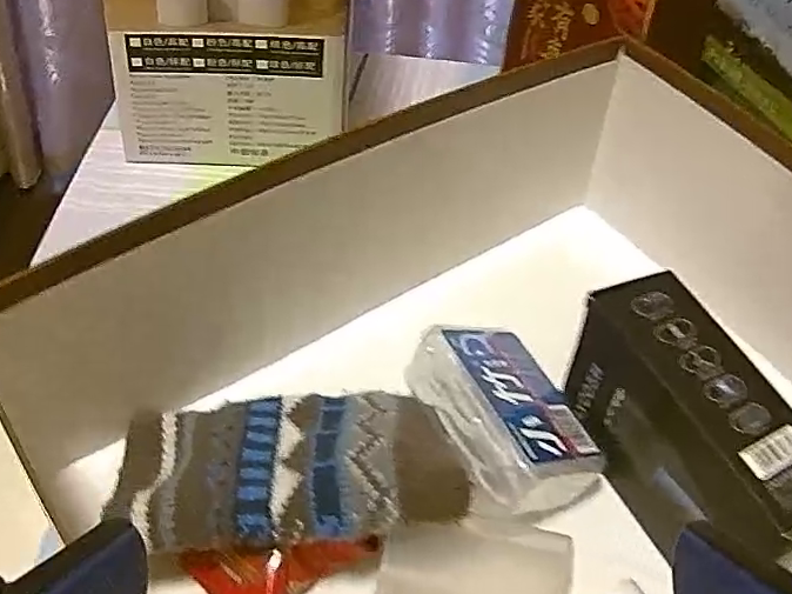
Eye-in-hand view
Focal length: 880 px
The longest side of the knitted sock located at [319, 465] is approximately 13.1 cm.
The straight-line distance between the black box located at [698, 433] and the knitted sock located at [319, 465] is 13.9 cm.
